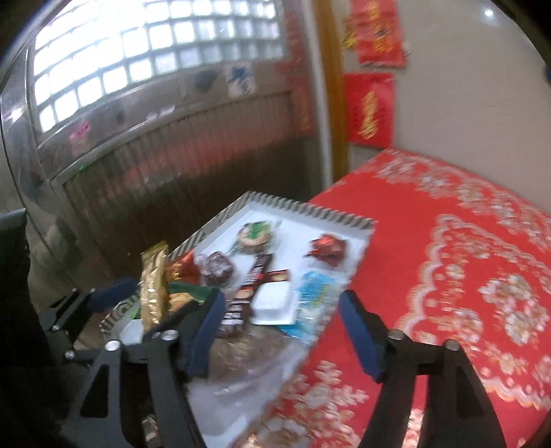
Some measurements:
<question>What's the depth of the spot at (x=363, y=226) in this frame? No need to be exact. Spell it out.</question>
<answer>ten inches</answer>
<question>If I'm looking through this camera, how far away is the spot at (x=415, y=337)? No need to be exact. Spell it out.</question>
<answer>seven inches</answer>
<question>How much extra depth does the spot at (x=263, y=149) have over the spot at (x=284, y=334)? No need to be exact. Spell it out.</question>
<answer>fourteen inches</answer>
<question>Please report the distance between the lens and the spot at (x=348, y=63). No need to be exact. Spell it out.</question>
<answer>twenty inches</answer>
<question>Find the depth of the spot at (x=261, y=295). No need to be exact. Spell it out.</question>
<answer>eight inches</answer>
<question>Range to the spot at (x=459, y=265)? No need to be exact. Spell it out.</question>
<answer>nine inches</answer>
<question>Between the spot at (x=261, y=295) and the spot at (x=363, y=226), what's the distance? No need to be exact. Spell it out.</question>
<answer>six inches</answer>
